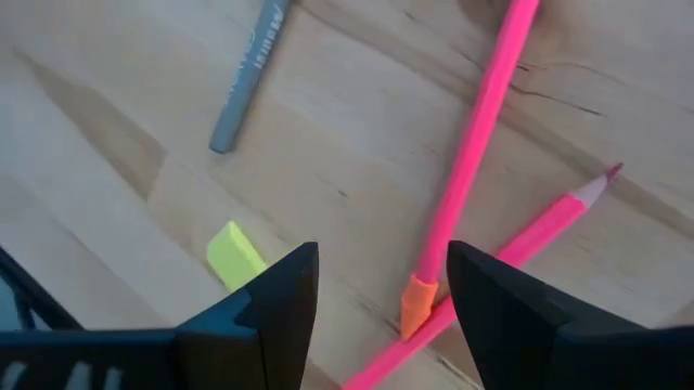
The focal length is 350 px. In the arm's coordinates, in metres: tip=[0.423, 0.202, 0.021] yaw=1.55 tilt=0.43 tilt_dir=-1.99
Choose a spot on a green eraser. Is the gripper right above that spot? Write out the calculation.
Green eraser: at (236, 263)
Spot straight below the gripper: (406, 235)
Gap right in the image ~ -0.074 m
Gap up in the image ~ -0.020 m
Image right, in the arm's axes = (cos(yaw), sin(yaw)) = (cos(1.55), sin(1.55)) = (0.021, 1.000)
Image up, in the arm's axes = (-sin(yaw), cos(yaw)) = (-1.000, 0.021)
Move = gap right * image right + gap up * image up = -0.074 * (0.021, 1.000) + (-0.020) * (-1.000, 0.021) = (0.018, -0.074) m
Goal = tip + move = (0.423, 0.202) + (0.018, -0.074) = (0.441, 0.128) m
Length of the move = sqrt(0.018**2 + (-0.074)**2) = 0.076 m
Lined up (within 0.02 m)? 0.076 >= 0.02, so no
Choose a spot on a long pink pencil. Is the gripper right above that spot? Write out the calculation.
Long pink pencil: at (420, 291)
Spot straight below the gripper: (406, 235)
Gap right in the image ~ 0.006 m
Gap up in the image ~ -0.019 m
Image right, in the arm's axes = (cos(yaw), sin(yaw)) = (cos(1.55), sin(1.55)) = (0.021, 1.000)
Image up, in the arm's axes = (-sin(yaw), cos(yaw)) = (-1.000, 0.021)
Move = gap right * image right + gap up * image up = 0.006 * (0.021, 1.000) + (-0.019) * (-1.000, 0.021) = (0.019, 0.006) m
Goal = tip + move = (0.423, 0.202) + (0.019, 0.006) = (0.442, 0.208) m
Length of the move = sqrt(0.019**2 + 0.006**2) = 0.01992 m
Lined up (within 0.02 m)? 0.01992 < 0.02, so yes
